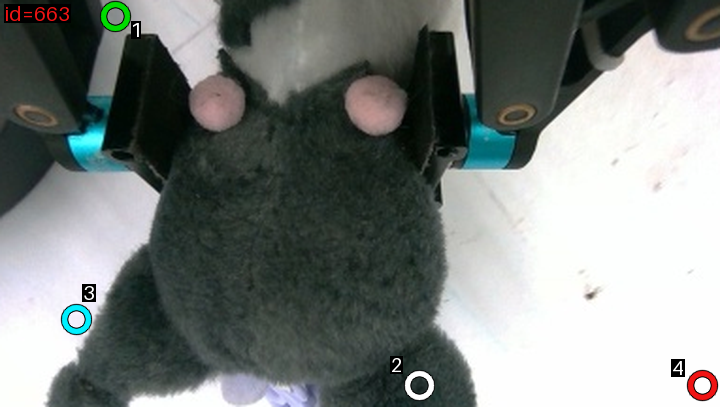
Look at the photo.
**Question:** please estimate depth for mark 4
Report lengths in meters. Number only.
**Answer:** 0.167

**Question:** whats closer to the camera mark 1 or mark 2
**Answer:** mark 2

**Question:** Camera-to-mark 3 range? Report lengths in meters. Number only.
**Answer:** 0.131

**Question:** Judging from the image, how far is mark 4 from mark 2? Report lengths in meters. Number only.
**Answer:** 0.168

